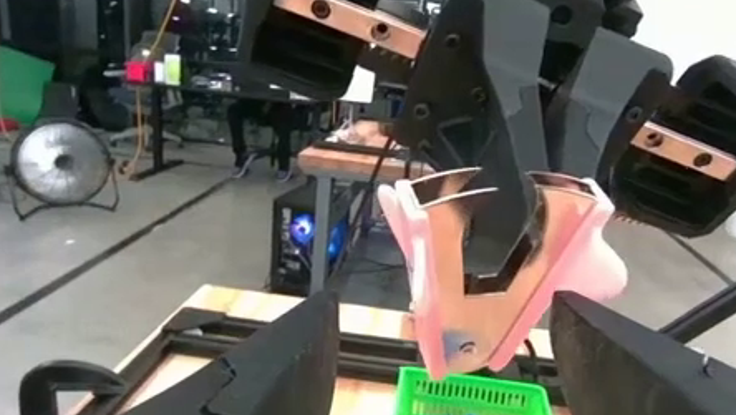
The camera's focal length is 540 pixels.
From the spot at pixel (547, 100), how far is the spot at pixel (624, 117), in cm?
Approximately 2.3 centimetres.

Am I right that the spot at pixel (547, 100) is closer to the camera than the spot at pixel (88, 263), or not?
Yes.

The spot at pixel (123, 138) closer than 1000 centimetres to the lens?
Yes.

